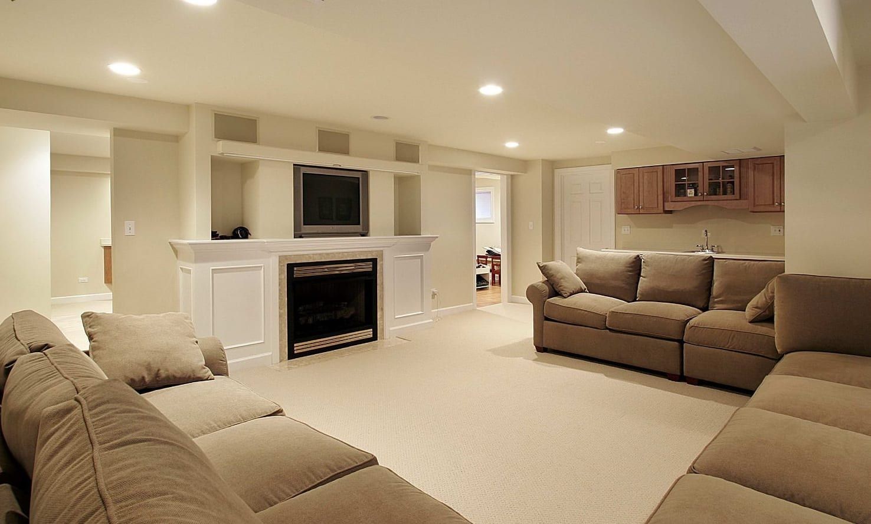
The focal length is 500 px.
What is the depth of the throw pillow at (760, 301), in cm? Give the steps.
Endpoints: (769, 280), (768, 320)
True size: about 28.0 cm
Size in the image = sqrt((769 - 768)^2 + (320 - 280)^2) = 40 px
Depth = focal length * true size / size in the image = 500 * 28.0 / 40 = 350.0 cm
